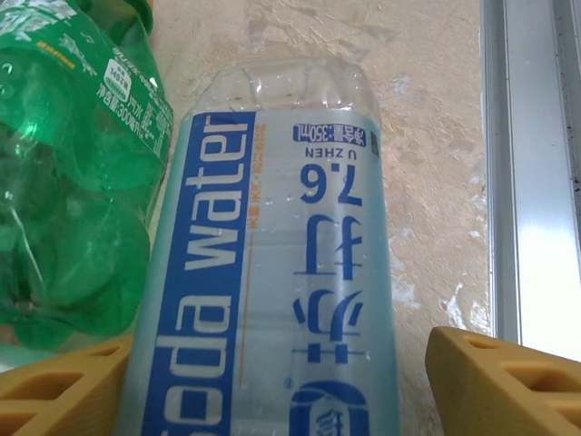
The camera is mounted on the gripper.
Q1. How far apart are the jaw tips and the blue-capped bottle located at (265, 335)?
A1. 1.3 in

